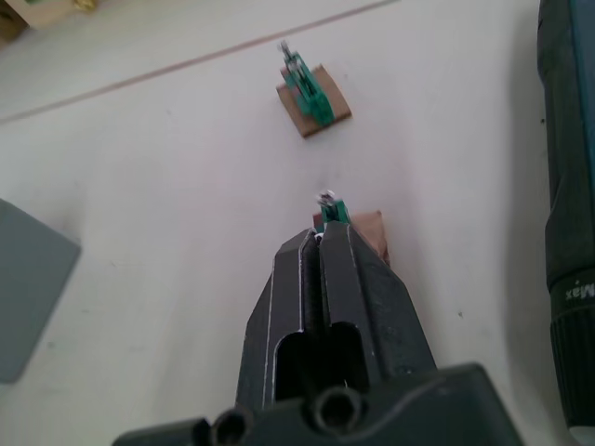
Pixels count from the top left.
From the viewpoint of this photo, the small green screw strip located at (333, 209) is 12 cm away.
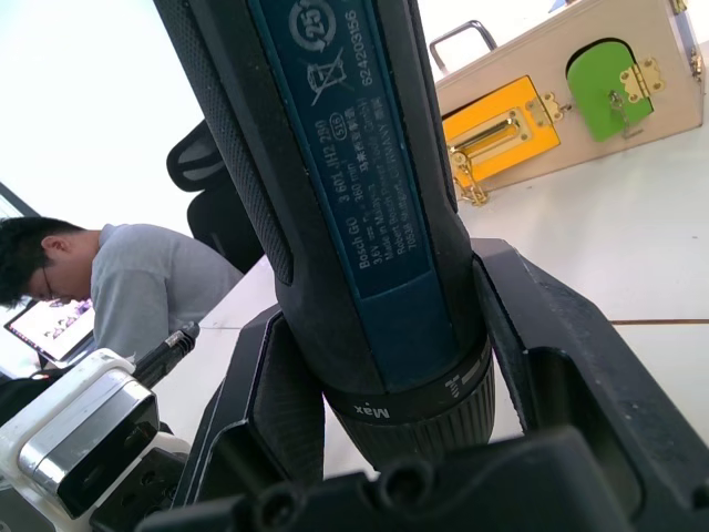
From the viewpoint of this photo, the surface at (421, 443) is 8 cm away.
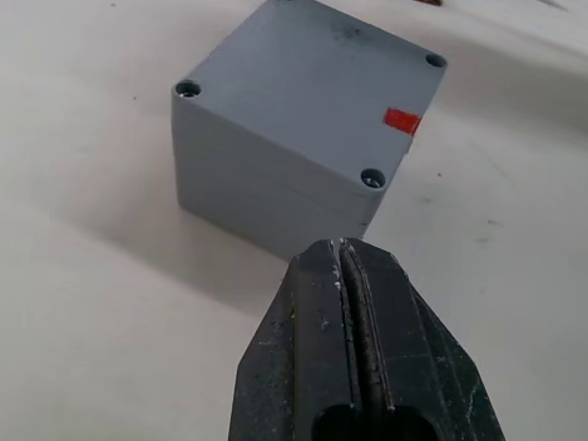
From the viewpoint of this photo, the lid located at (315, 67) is 17 cm away.
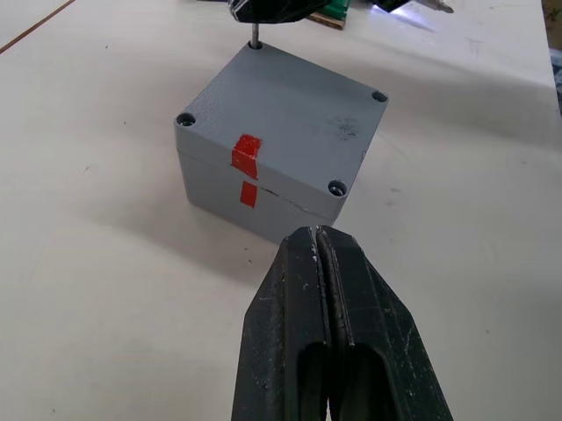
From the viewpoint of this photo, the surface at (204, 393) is 13 cm away.
